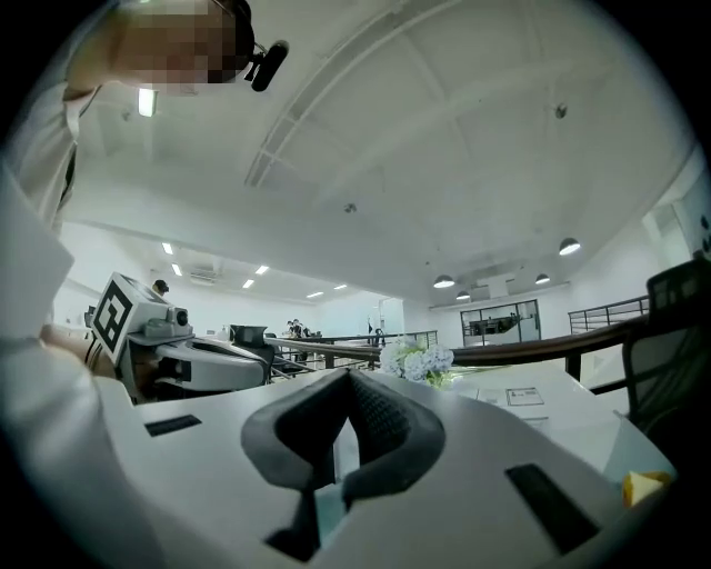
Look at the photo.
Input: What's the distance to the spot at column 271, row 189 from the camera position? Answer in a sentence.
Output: The spot at column 271, row 189 appears at a camera distance of 246.4 centimetres.
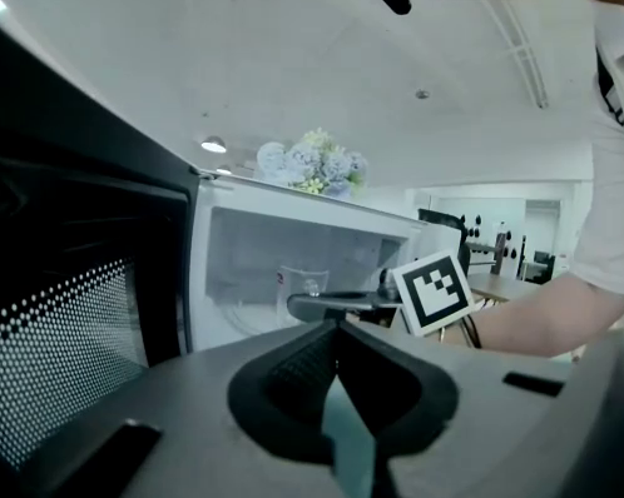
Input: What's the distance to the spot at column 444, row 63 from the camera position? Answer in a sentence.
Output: The spot at column 444, row 63 appears at a camera distance of 154.4 centimetres.
